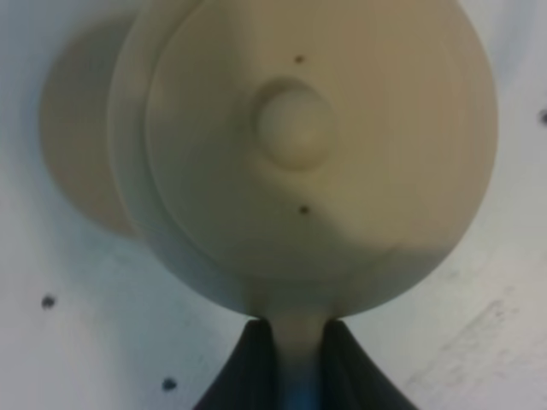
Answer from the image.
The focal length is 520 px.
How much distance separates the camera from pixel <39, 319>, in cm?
around 28 centimetres
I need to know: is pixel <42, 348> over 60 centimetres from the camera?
nope
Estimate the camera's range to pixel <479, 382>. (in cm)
around 26 centimetres
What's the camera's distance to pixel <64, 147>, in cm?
around 26 centimetres
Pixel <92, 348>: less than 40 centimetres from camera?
yep
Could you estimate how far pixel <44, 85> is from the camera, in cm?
around 25 centimetres
